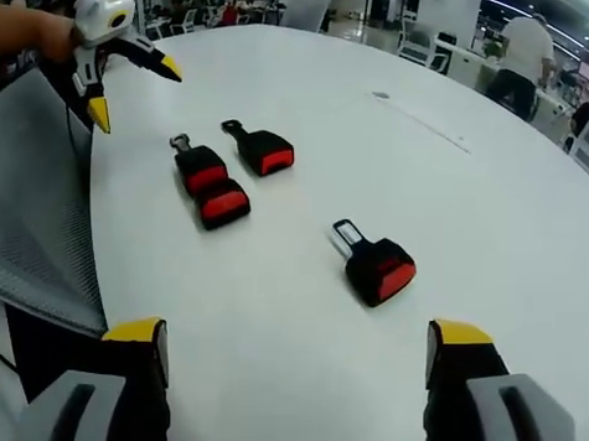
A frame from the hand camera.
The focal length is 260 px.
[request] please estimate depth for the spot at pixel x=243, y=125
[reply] about 16.6 inches
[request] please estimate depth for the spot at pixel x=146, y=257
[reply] about 9.0 inches
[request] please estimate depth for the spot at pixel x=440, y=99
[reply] about 26.6 inches
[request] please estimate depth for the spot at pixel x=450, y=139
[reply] about 18.9 inches
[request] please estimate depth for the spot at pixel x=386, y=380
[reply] about 6.6 inches
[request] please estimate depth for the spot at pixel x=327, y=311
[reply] about 8.2 inches
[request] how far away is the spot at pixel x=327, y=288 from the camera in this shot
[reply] about 8.9 inches
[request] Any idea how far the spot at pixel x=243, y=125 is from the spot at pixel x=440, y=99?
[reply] about 25.4 inches
